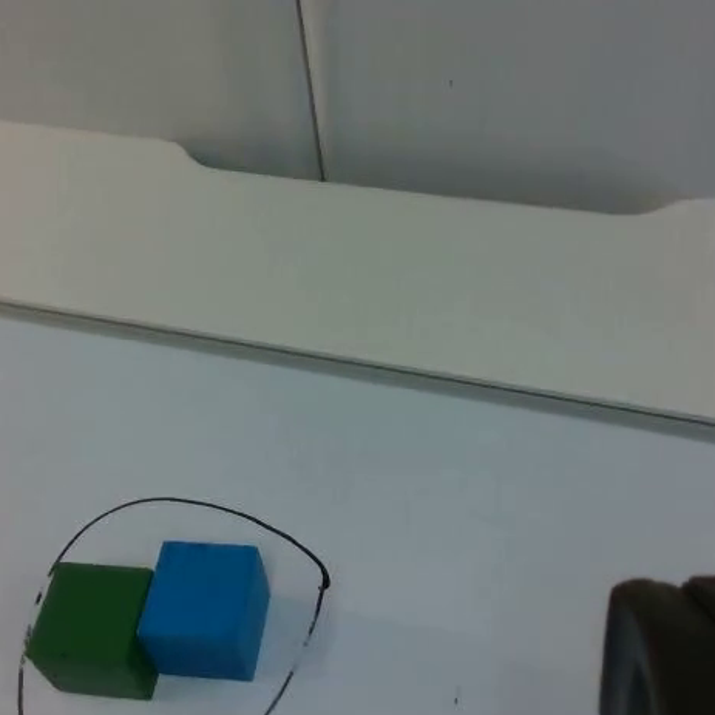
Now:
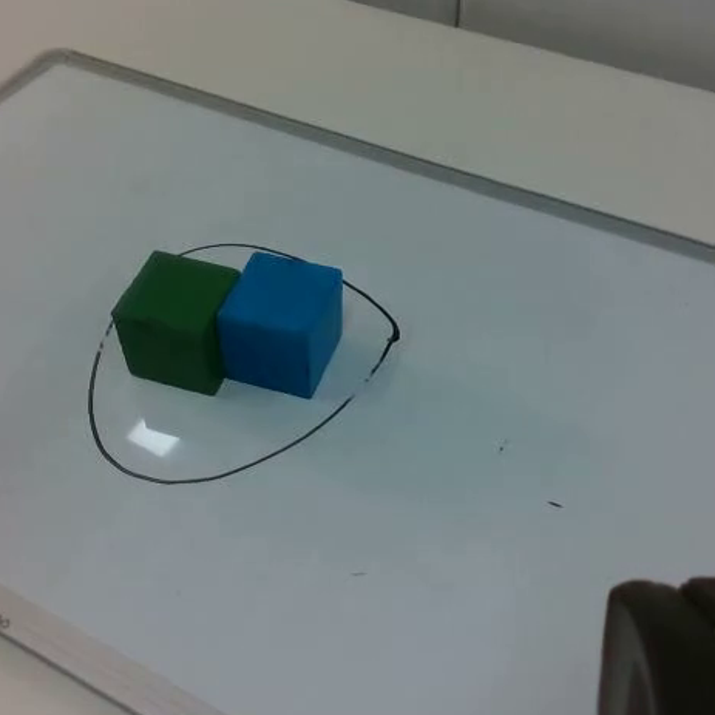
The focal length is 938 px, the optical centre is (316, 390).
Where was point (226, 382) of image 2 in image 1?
[161, 678]
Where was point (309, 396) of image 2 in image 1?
[250, 678]
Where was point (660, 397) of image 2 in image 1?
[599, 602]
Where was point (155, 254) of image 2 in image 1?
[60, 565]
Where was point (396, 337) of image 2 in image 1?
[326, 583]
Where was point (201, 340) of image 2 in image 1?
[125, 666]
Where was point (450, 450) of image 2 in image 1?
[404, 713]
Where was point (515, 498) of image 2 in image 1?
out of view
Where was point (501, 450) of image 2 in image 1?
[455, 702]
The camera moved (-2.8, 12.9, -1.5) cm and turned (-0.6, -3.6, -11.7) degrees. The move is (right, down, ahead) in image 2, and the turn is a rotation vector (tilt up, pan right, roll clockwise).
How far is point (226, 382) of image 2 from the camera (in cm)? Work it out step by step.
In image 1: (161, 678)
Lens distortion: small
Corrected for the turn = (161, 678) rotated by (0.6, 3.6, 11.7) degrees = (168, 634)
Disparity in y = 634 − 382 = 252 px
Pixels from centre = 634 − 390 = 244 px
Depth = (focal length × move down − pixels from centre × move ahead) ÷ disparity = (938 × 12.9 − 244 × (-1.5)) ÷ 252 = (12100.2 − (-366)) ÷ 252 = 12466.2 ÷ 252 = 49.5 cm
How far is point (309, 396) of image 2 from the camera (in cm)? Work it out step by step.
In image 1: (250, 678)
Lens distortion: small
Corrected for the turn = (250, 678) rotated by (0.6, 3.6, 11.7) degrees = (253, 653)
Disparity in y = 653 − 396 = 257 px
Pixels from centre = 653 − 390 = 263 px
Depth = (focal length × move down − pixels from centre × move ahead) ÷ disparity = (938 × 12.9 − 263 × (-1.5)) ÷ 257 = (12100.2 − (-394.5)) ÷ 257 = 12494.7 ÷ 257 = 48.6 cm
